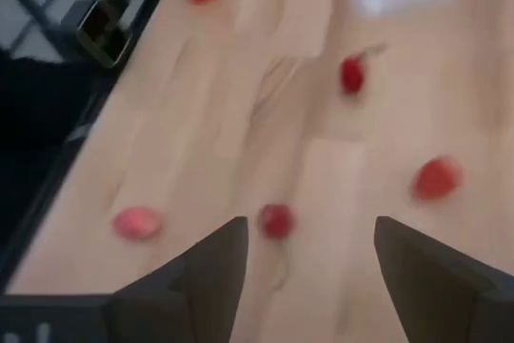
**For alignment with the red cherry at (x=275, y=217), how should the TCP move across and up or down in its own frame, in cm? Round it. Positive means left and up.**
2, -4

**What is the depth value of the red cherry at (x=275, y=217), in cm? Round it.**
20

